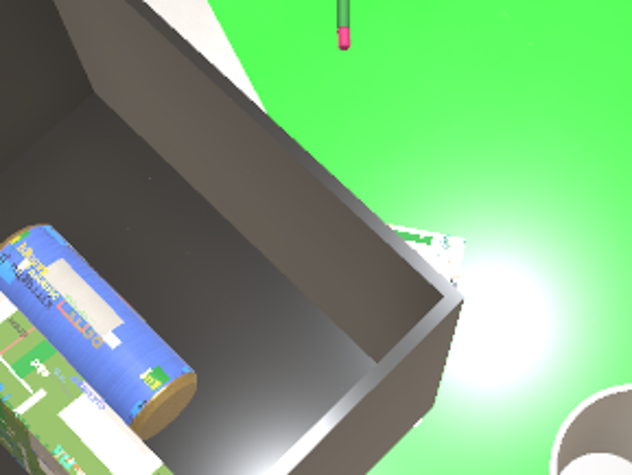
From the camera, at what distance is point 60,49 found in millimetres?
724

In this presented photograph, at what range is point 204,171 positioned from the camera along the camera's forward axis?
2.315ft

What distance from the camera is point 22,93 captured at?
2.386 feet

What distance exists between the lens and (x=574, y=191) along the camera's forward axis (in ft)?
2.496

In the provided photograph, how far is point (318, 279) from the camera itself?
2.228 feet

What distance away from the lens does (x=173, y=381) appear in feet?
2.212

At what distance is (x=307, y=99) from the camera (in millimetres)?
787
